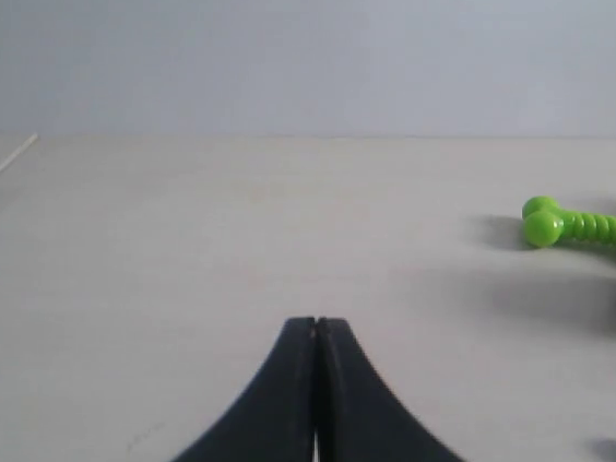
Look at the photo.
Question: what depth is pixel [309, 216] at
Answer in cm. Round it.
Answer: 51 cm

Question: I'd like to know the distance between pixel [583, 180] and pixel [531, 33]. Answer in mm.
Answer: 172 mm

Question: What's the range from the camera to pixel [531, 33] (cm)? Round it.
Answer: 59 cm

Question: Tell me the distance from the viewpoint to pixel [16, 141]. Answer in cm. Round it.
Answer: 66 cm

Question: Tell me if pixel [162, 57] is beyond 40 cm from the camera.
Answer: Yes

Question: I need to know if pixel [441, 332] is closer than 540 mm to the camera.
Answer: Yes

